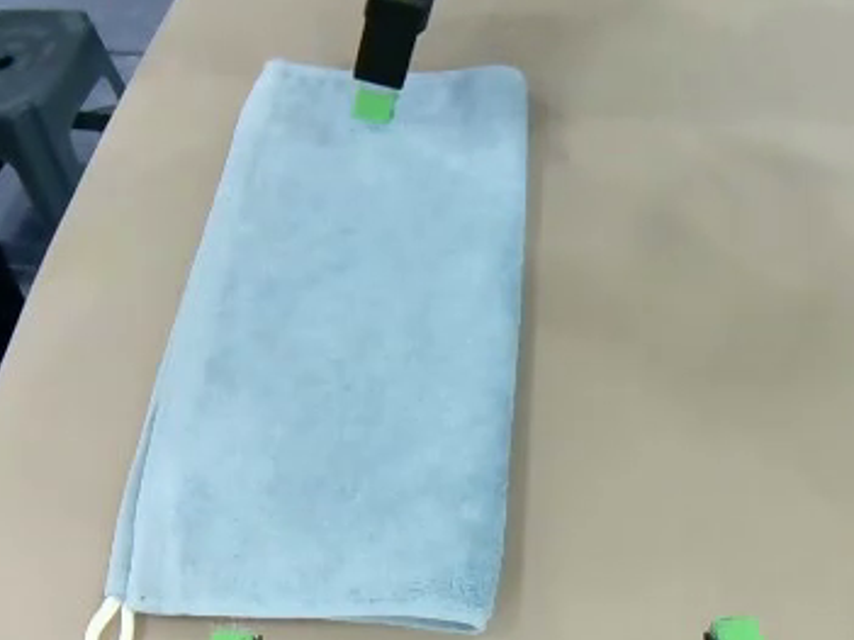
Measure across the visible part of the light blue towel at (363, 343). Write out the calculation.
Real size ≈ 17.6 cm
Edge pixels: (174, 330), (516, 354)
Size in pixels = √((516 - 174)² + (354 - 330)²) = 343 px
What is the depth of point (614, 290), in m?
0.464
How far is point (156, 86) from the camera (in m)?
0.521
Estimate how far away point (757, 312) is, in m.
0.465
